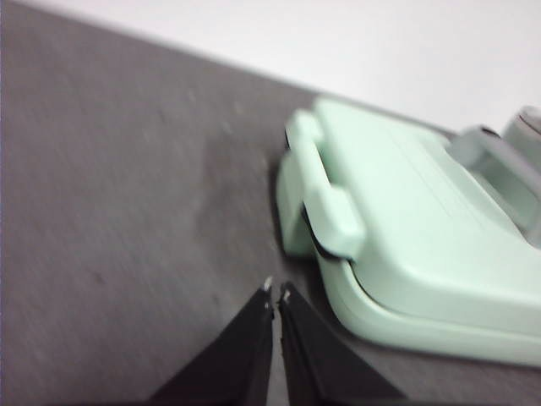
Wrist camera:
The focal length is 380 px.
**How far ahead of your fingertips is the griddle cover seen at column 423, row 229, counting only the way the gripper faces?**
About 11.9 centimeters.

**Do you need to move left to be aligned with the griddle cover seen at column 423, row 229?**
nope

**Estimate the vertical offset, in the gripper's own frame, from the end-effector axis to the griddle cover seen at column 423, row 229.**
3.1 centimeters down.

